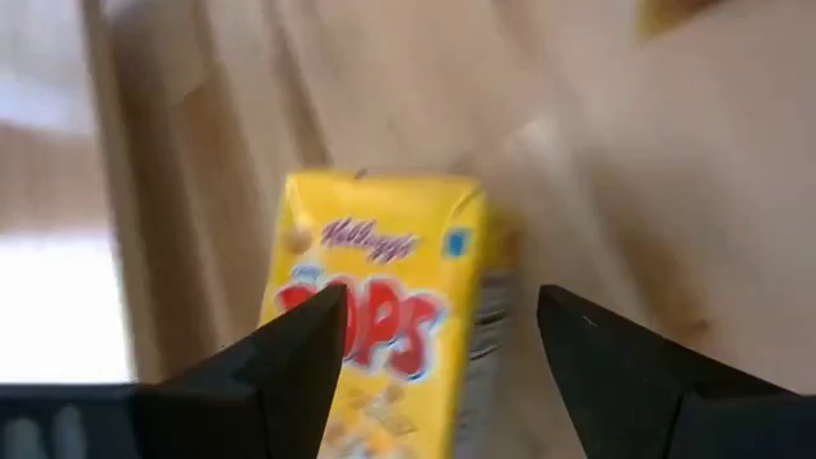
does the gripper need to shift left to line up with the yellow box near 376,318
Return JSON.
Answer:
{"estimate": true}
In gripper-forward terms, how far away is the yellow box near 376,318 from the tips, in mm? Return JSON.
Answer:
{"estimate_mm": 13}
